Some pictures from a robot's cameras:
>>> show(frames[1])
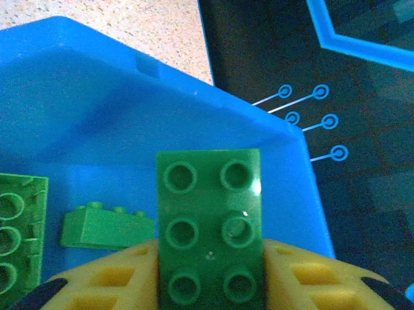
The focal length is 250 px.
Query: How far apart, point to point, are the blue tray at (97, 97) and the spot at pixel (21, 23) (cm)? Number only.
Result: 13.7
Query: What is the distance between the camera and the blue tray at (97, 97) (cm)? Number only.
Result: 9.5
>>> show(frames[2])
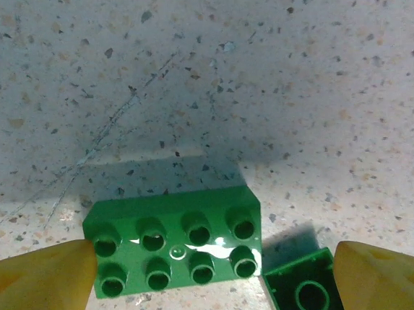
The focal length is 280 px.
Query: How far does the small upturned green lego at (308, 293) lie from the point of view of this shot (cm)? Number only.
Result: 11.9
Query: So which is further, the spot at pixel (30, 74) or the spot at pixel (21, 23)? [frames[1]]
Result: spot at pixel (21, 23)
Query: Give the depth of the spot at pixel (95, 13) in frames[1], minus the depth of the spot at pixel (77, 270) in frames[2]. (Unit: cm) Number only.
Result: 14.3
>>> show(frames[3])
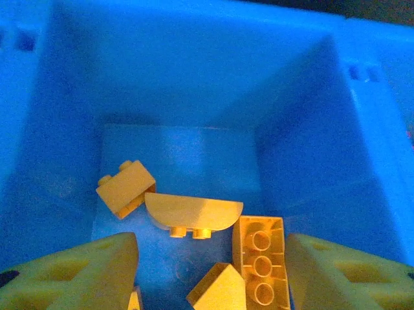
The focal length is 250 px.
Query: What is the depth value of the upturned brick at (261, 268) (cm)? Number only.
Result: 16.4
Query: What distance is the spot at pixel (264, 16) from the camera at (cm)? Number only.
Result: 12.1
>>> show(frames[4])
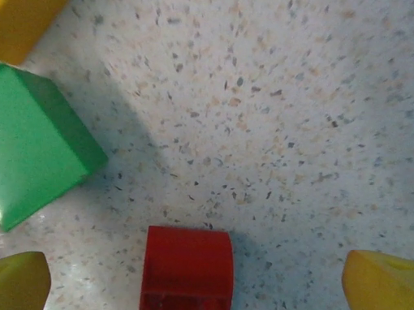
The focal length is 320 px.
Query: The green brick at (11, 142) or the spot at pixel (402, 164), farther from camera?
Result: spot at pixel (402, 164)
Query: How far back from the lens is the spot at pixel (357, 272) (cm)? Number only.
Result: 8.9
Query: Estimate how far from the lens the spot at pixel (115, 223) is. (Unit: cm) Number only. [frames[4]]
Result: 12.6
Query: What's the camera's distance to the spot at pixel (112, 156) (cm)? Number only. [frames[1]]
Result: 16.5
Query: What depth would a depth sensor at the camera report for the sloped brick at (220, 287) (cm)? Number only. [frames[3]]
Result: 14.4
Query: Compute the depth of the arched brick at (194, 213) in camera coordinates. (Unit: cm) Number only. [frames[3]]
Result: 15.8
